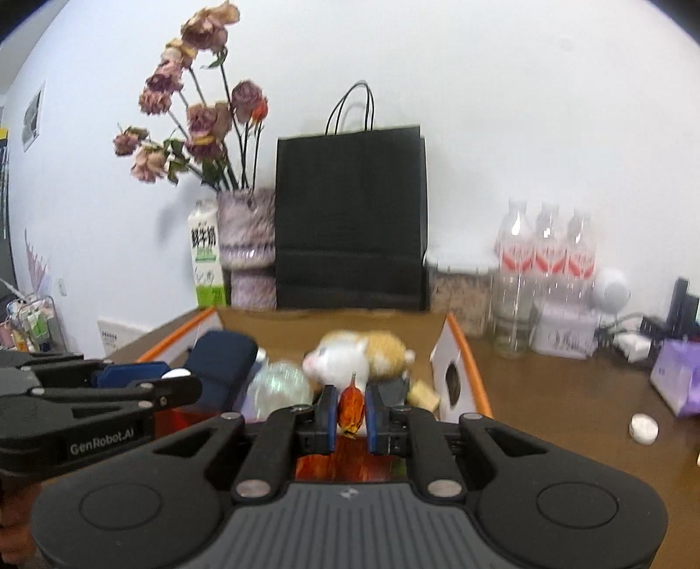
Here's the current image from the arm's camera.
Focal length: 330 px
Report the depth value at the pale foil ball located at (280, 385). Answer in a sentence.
Measured from the camera, the pale foil ball located at (280, 385) is 10.8 in away.
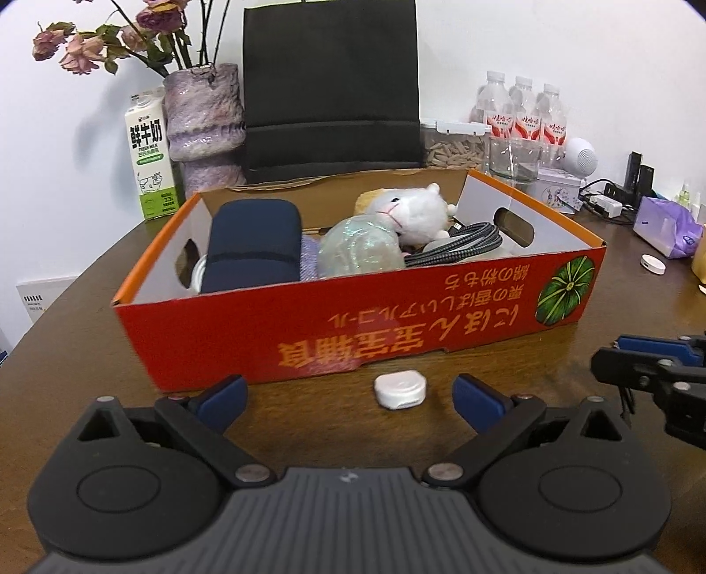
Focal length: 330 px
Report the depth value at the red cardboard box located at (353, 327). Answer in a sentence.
Measured from the camera, the red cardboard box located at (353, 327) is 6.9 in away.
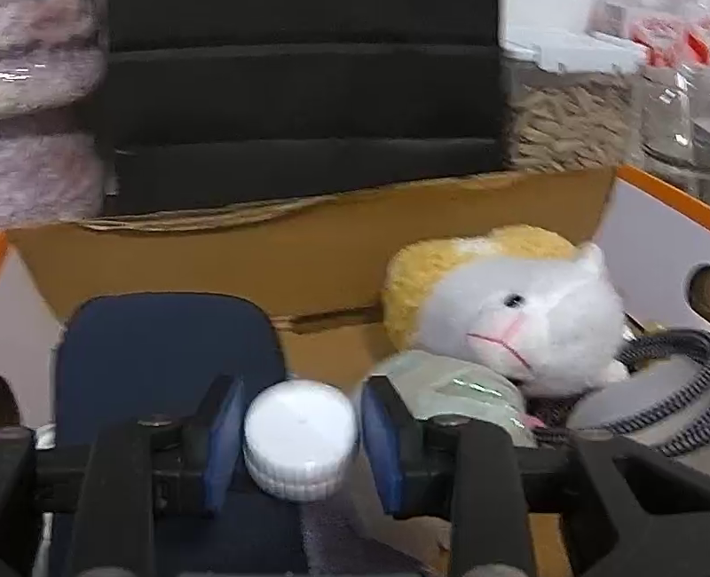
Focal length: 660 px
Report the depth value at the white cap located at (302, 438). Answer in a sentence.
Measured from the camera, the white cap located at (302, 438) is 5.1 in away.
